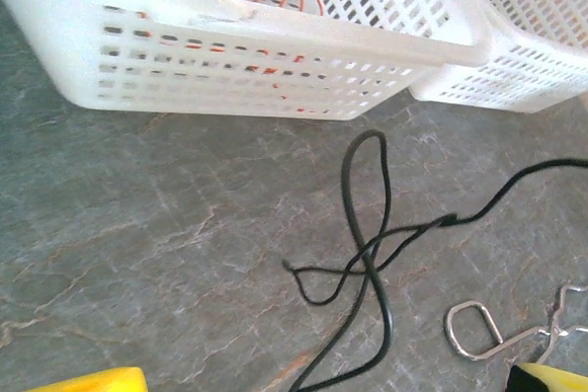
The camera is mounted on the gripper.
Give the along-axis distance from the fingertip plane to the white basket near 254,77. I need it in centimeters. 15.1
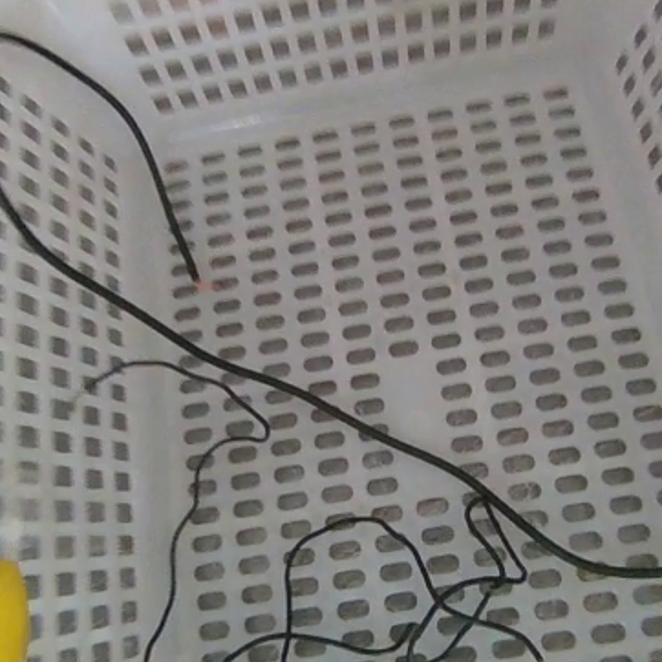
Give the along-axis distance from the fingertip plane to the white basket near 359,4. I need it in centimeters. 21.9
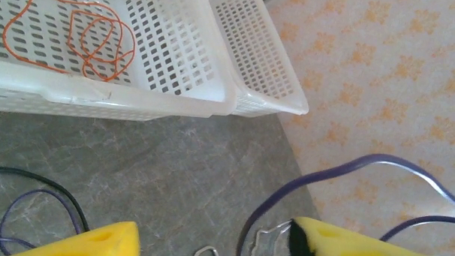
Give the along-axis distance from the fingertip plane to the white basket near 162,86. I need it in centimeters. 25.5
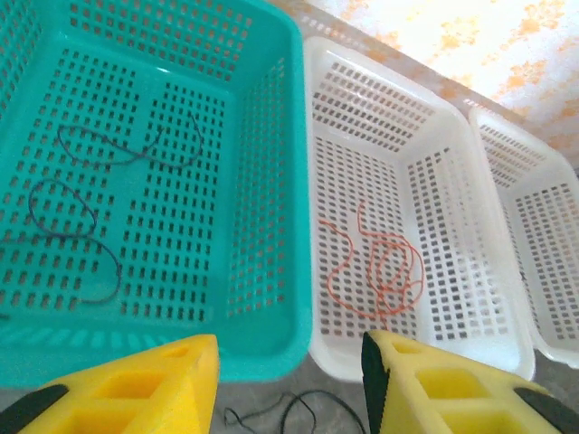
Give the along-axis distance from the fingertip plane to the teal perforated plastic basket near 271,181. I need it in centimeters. 22.3
